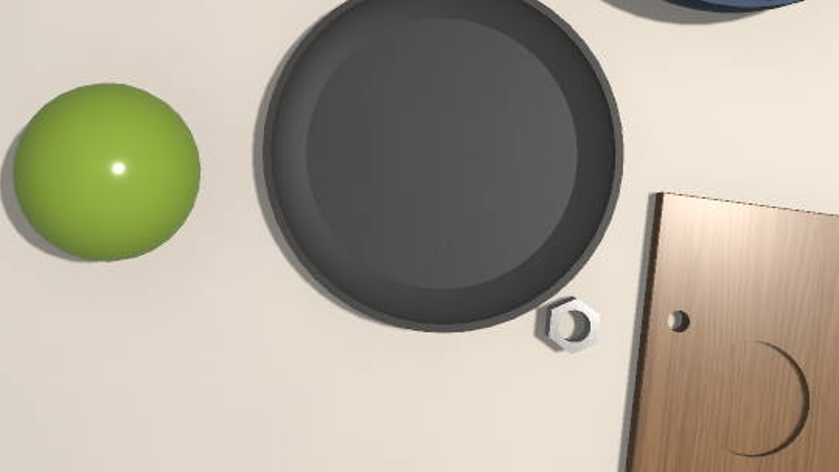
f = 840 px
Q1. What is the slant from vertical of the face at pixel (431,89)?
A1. 90 deg

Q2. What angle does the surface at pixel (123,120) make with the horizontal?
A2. 39 deg

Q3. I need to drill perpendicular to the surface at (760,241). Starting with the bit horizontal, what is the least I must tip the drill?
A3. 90 deg

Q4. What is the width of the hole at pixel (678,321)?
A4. 1 cm

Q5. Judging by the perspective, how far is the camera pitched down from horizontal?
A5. 87 deg

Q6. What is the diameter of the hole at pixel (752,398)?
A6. 5 cm

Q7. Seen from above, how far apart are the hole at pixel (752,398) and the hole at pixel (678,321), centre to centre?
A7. 4 cm

